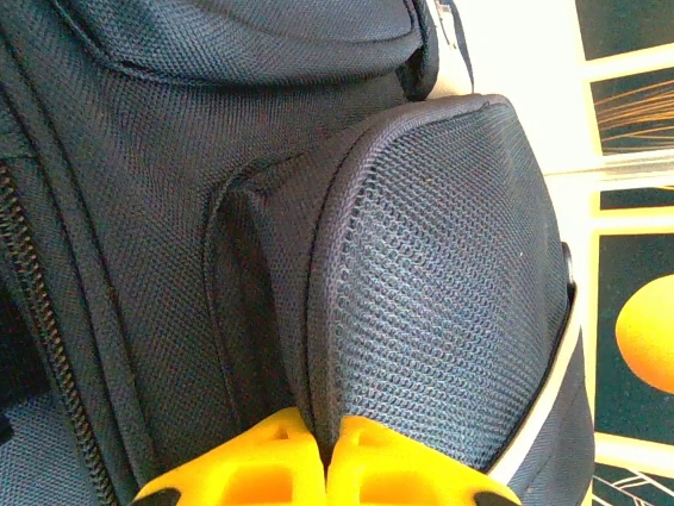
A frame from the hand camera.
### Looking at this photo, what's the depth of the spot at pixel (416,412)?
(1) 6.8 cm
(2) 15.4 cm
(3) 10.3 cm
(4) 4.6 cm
3

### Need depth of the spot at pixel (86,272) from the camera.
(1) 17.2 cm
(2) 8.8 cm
2

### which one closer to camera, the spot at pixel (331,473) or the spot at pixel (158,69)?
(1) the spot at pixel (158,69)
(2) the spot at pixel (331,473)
2

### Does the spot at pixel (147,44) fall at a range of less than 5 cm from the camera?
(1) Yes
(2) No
2

